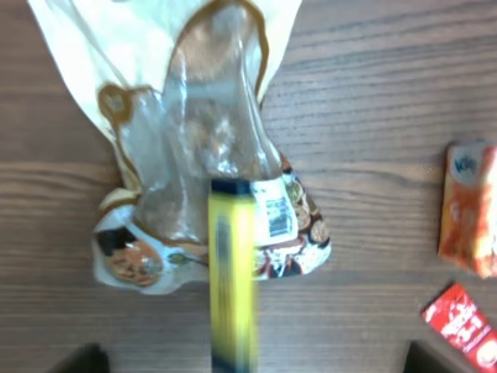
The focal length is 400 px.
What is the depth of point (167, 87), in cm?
21.5
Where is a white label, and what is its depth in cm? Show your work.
Location: (274, 214)
Opposite edges: (273, 179), (276, 242)
Span in pixels = √((276 − 273)² + (242 − 179)²) = 63 px
True span ≈ 3.6 cm
Depth = focal length × true span ÷ span in pixels = 400 × 3.6 ÷ 63 = 22.9 cm
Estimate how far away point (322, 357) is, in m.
0.283
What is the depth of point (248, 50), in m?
0.220
